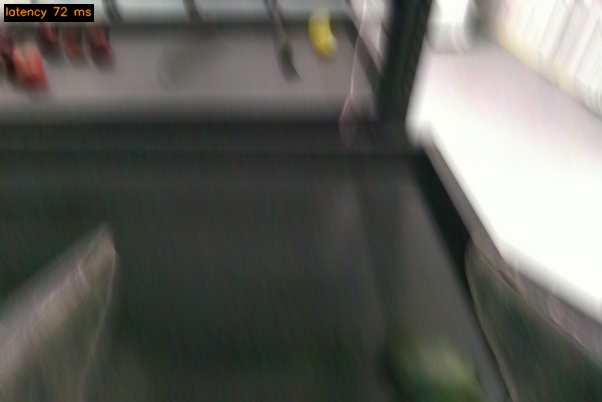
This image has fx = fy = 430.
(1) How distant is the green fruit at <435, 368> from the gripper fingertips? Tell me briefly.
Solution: roughly 16.8 inches
